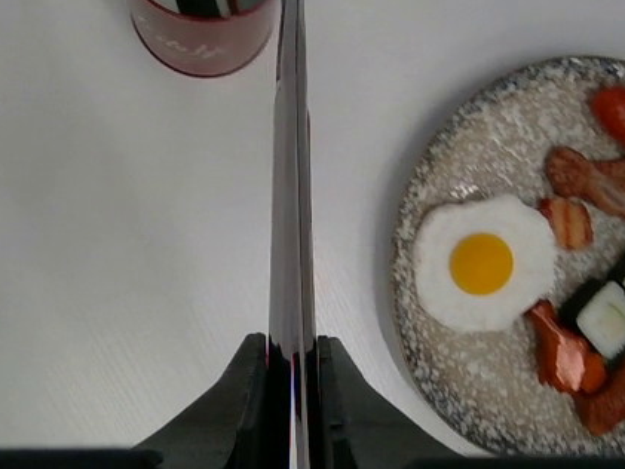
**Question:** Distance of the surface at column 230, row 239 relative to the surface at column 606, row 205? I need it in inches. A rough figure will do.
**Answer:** 10

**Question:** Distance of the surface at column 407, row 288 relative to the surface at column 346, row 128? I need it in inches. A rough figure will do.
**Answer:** 4

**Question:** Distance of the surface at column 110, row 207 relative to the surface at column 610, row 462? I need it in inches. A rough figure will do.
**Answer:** 14

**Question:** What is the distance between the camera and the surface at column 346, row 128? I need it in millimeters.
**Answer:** 372

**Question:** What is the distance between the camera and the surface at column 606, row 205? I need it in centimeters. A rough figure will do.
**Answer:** 39

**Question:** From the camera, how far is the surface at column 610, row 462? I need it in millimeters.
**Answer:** 34

